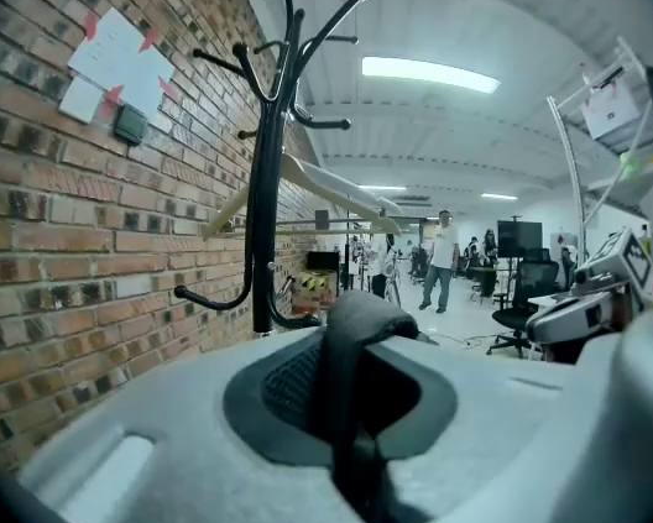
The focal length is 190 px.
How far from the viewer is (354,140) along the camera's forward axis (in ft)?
8.739

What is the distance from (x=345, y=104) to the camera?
1.816 m

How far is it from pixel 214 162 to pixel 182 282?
19.15 inches

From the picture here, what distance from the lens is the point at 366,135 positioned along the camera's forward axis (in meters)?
2.488

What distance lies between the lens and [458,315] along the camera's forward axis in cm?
259.7

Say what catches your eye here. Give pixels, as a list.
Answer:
- dark grey bag strap [353, 352]

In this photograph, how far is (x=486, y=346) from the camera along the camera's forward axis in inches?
65.08

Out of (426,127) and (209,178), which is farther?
(426,127)

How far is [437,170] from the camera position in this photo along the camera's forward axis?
3060 mm

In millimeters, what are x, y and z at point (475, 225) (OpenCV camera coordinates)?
(3351, -736, 3439)

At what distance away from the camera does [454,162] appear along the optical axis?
9.668 ft

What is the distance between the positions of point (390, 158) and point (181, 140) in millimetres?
3600

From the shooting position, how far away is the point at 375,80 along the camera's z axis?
1396mm

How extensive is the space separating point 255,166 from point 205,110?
0.612 metres

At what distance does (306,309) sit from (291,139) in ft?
5.258

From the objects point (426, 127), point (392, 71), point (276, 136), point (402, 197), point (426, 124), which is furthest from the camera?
point (402, 197)

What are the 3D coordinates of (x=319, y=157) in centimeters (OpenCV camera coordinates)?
(-12.3, -167.2, 272.6)

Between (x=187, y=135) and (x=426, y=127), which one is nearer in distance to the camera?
(x=187, y=135)
